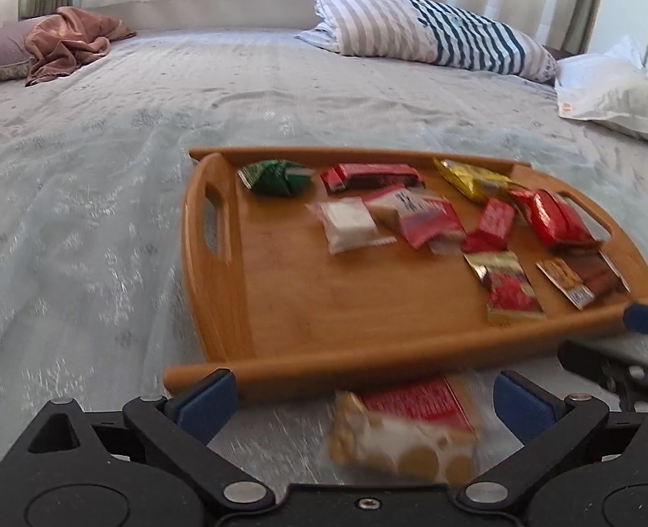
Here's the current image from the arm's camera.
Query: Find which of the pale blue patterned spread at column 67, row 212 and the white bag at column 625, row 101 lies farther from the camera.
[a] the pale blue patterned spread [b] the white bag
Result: [b] the white bag
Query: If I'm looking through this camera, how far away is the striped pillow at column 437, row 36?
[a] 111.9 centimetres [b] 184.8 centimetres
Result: [a] 111.9 centimetres
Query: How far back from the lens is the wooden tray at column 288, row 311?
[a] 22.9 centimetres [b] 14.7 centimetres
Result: [a] 22.9 centimetres
